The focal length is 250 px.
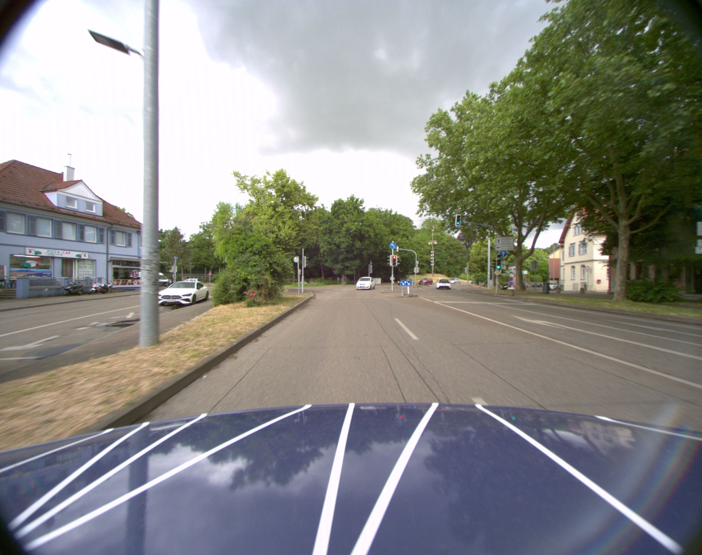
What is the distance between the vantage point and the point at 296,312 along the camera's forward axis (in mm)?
11897

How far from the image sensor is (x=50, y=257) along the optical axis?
70.6ft

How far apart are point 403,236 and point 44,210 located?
172 feet

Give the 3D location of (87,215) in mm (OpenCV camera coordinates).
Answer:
(-25914, -6315, 24133)

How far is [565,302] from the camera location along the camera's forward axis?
49.2ft

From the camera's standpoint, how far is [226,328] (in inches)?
285

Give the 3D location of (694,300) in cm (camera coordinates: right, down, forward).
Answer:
(2294, 132, 1652)

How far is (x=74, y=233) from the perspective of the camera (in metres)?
23.3

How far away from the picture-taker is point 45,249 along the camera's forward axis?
2118 cm

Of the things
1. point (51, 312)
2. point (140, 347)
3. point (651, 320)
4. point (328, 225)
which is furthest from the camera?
point (328, 225)

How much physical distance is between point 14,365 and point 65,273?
86.4 feet

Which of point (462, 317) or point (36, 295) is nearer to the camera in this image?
point (462, 317)

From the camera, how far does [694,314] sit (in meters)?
10.5

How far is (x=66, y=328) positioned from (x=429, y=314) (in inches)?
530

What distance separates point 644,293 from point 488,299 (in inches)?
337

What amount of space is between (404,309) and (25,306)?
21413 mm

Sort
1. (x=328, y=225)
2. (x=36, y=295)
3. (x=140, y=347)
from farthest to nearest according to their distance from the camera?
(x=328, y=225) > (x=36, y=295) > (x=140, y=347)

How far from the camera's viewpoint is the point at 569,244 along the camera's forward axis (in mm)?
40164

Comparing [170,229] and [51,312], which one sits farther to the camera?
[170,229]

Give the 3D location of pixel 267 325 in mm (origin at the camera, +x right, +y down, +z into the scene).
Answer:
(-2696, 1445, 7823)

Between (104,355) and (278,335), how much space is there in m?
3.72

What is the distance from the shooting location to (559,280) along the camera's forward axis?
144ft

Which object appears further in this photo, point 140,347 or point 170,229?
point 170,229
